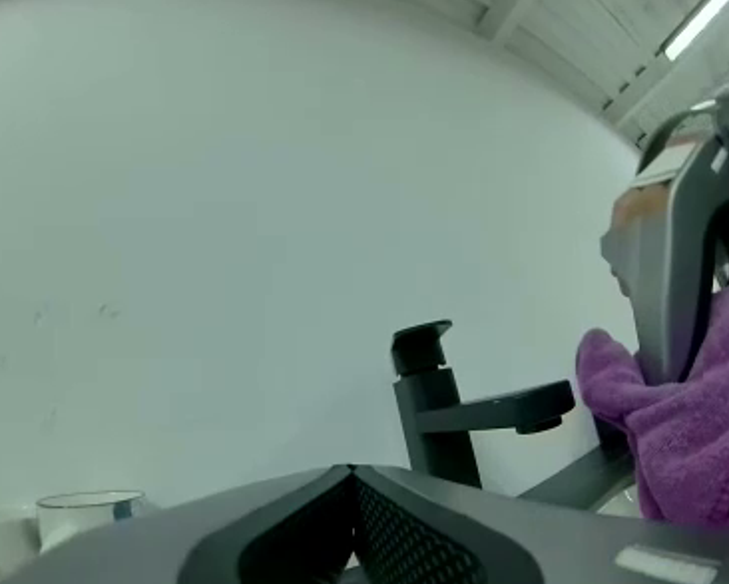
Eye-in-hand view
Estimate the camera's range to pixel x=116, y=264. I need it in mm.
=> ~251 mm
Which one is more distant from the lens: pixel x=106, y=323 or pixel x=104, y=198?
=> Pixel x=104, y=198
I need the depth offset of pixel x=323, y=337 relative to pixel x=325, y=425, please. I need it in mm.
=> ~41 mm
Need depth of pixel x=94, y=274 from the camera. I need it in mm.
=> ~237 mm
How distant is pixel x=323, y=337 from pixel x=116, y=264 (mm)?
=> ~226 mm
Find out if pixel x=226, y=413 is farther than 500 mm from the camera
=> No
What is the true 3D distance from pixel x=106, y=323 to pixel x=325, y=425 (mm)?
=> ~226 mm
